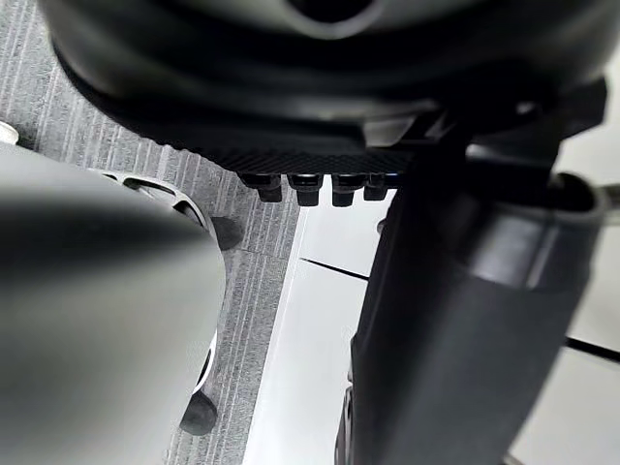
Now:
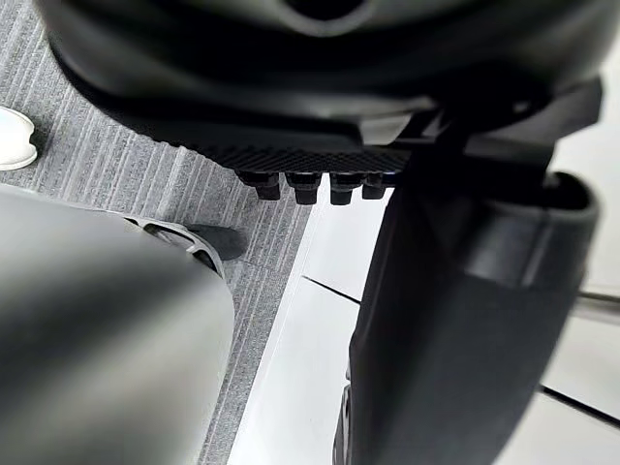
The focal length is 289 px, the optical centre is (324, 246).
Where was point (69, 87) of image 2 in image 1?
[48, 91]
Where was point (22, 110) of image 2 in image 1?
[6, 120]
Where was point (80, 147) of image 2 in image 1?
[67, 151]
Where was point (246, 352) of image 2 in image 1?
[253, 338]
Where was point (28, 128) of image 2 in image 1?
[13, 136]
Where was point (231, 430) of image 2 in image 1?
[246, 415]
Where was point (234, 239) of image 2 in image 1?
[230, 228]
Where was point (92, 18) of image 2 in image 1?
on the gripper
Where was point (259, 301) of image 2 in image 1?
[261, 288]
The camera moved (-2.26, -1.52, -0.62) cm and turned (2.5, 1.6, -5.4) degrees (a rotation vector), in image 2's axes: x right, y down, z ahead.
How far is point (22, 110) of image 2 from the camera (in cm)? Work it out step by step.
In image 1: (6, 120)
Lens distortion: too large to triangulate
Depth by eye ~ 49.6 cm
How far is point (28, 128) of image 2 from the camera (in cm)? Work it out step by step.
In image 1: (13, 136)
Lens distortion: too large to triangulate
Depth by eye ~ 49.6 cm
